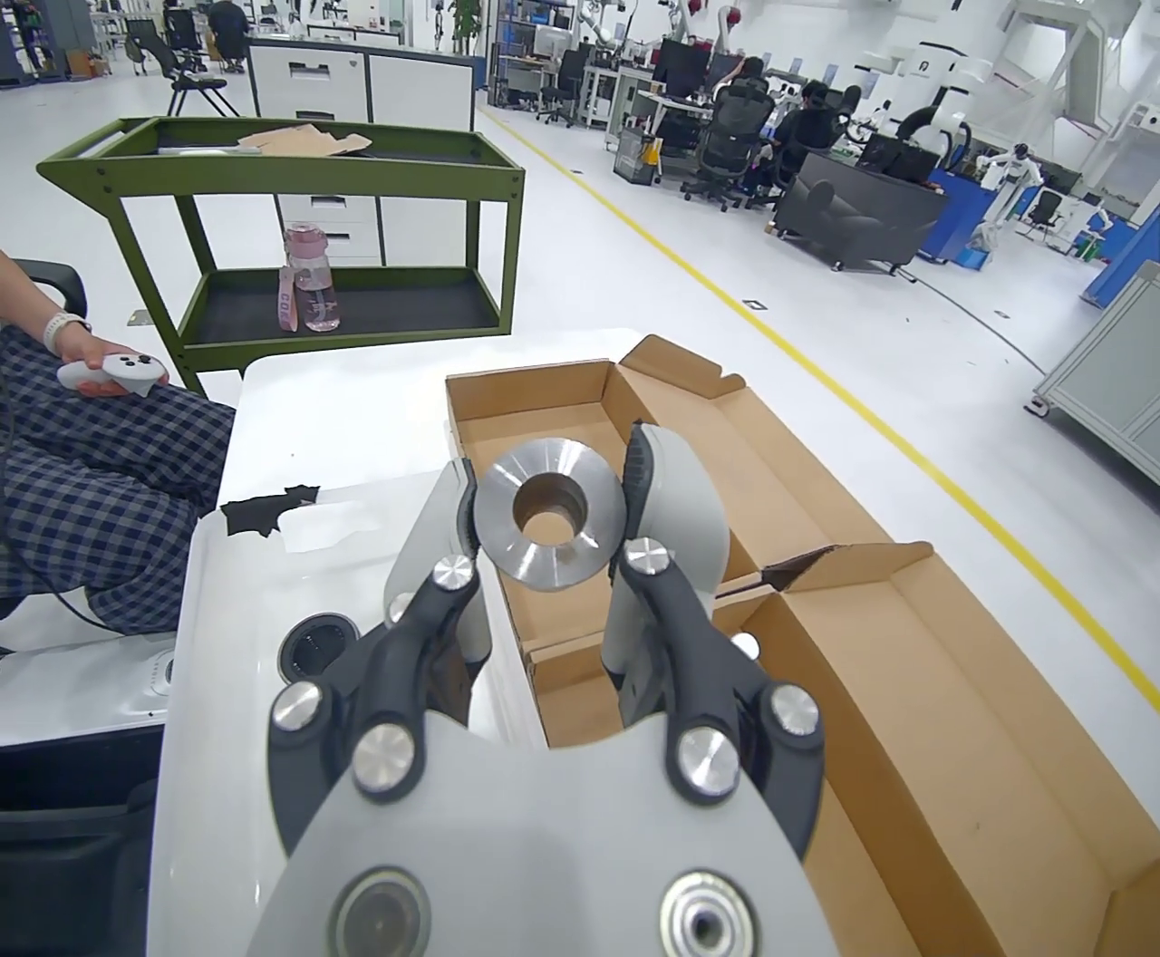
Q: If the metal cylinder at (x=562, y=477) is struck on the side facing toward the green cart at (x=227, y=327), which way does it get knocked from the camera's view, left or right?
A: right
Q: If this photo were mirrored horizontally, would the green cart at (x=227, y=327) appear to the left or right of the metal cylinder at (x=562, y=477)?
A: right
